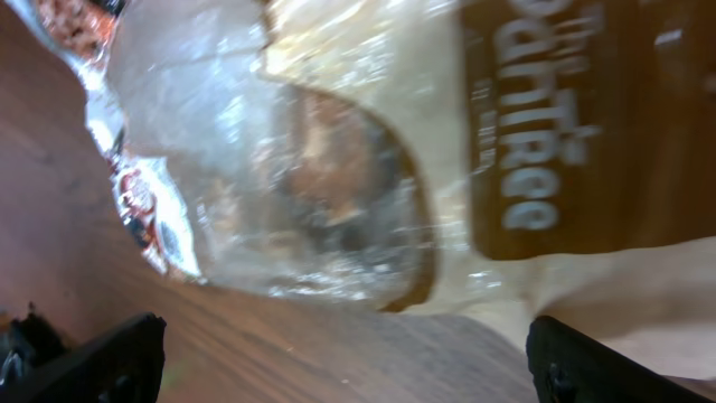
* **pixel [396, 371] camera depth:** 0.151 m
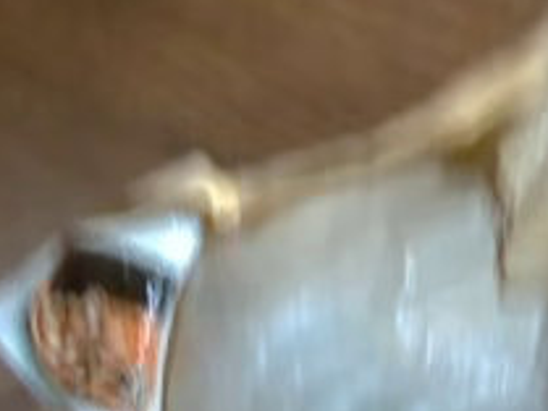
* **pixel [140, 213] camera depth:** 0.217 m
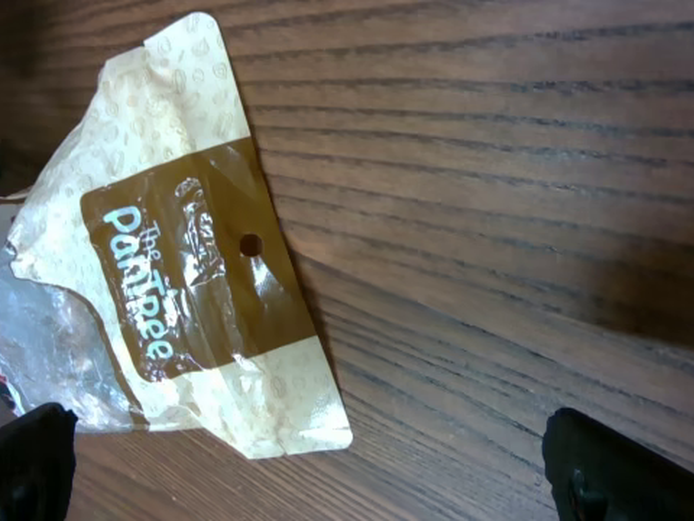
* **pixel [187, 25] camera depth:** 0.152 m
